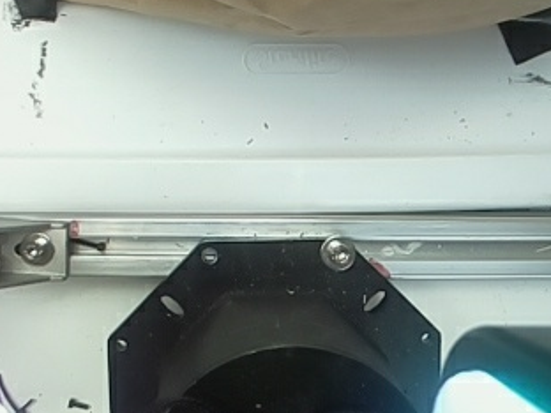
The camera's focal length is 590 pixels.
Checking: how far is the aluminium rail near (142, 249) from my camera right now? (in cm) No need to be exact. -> around 28 centimetres
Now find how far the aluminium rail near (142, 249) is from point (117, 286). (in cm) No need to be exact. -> around 2 centimetres
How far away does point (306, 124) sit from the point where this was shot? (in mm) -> around 276 millimetres
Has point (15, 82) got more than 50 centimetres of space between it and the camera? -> no
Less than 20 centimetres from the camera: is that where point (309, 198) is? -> no
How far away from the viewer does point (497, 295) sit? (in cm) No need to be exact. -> around 29 centimetres
